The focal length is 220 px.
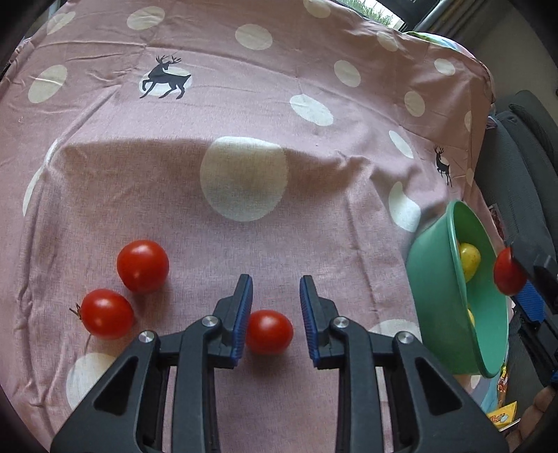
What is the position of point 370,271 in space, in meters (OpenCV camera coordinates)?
(0.068, 0.033, 0.148)

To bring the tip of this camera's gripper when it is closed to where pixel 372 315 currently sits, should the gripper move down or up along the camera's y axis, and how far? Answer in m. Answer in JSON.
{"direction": "down", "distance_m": 0.028}

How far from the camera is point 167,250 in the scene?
12.1cm

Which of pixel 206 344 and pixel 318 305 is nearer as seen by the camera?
pixel 206 344

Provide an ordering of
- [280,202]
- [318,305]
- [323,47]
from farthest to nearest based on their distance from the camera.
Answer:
[323,47] > [280,202] > [318,305]

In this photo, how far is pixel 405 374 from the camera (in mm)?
47

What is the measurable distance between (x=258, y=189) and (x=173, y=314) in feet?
0.336

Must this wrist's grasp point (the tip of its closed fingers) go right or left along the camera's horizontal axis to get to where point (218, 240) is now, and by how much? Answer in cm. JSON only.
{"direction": "left", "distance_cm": 4.0}

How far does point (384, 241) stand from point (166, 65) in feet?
1.036

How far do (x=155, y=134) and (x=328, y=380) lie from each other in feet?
0.691

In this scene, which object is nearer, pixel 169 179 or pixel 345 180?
pixel 169 179

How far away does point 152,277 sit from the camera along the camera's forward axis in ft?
0.313

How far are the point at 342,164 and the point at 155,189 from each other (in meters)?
0.149

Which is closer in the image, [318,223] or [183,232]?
[183,232]

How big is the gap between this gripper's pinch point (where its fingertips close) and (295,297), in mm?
18

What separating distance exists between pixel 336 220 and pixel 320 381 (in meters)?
0.123

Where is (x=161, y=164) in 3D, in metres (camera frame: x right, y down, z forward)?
(-0.078, -0.042, 0.123)

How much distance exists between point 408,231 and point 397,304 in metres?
0.104

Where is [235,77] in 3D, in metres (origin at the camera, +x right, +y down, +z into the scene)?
(-0.058, -0.195, 0.223)

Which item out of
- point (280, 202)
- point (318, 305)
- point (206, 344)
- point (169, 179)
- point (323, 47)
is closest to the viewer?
point (206, 344)

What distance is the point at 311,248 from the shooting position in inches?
6.22

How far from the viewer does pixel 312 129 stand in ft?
0.754

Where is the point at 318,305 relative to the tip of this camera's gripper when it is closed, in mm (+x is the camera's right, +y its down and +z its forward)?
(17, -1, -42)

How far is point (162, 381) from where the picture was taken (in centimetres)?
5.3

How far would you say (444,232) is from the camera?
0.139 meters

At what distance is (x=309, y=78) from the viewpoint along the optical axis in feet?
0.953

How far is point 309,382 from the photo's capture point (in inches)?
4.42
